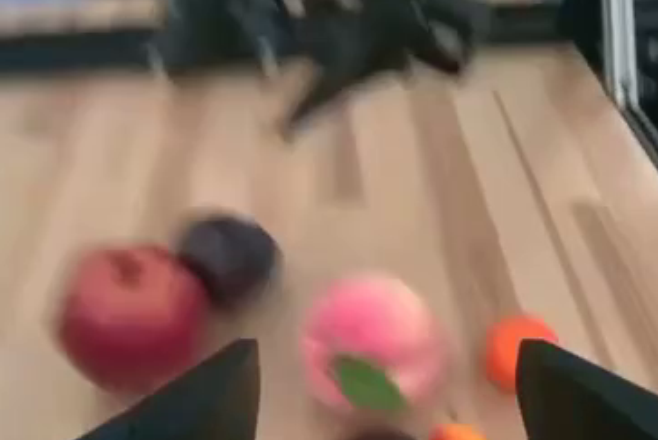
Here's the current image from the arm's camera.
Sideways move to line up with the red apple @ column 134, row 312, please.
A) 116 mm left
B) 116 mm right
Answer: A) 116 mm left
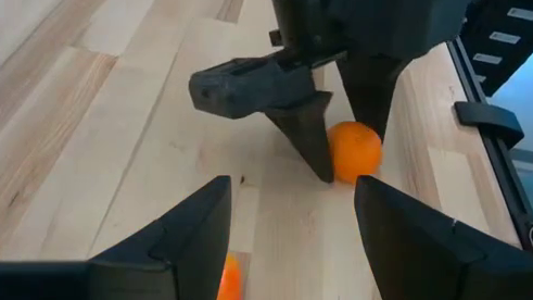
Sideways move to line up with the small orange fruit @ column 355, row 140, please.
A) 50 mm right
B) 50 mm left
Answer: A) 50 mm right
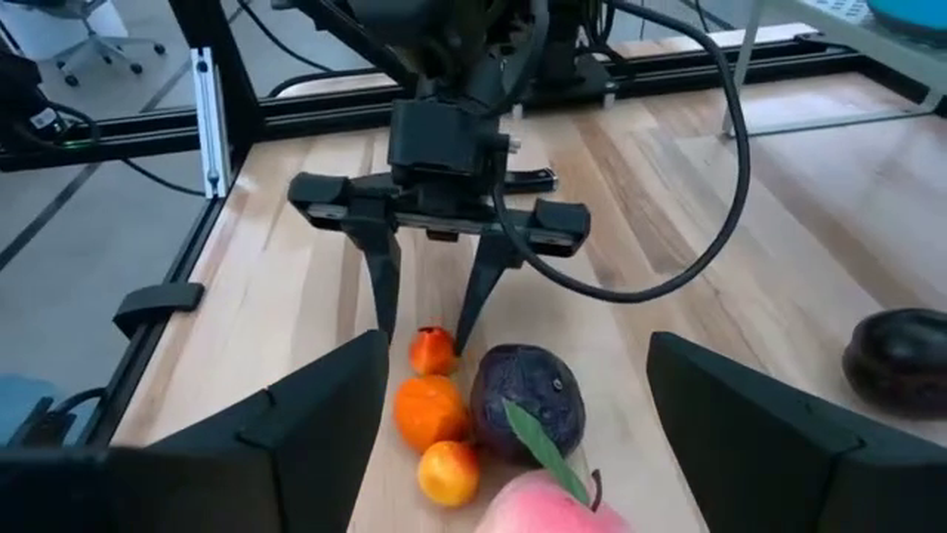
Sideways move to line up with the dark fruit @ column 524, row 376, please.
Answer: 12 mm right
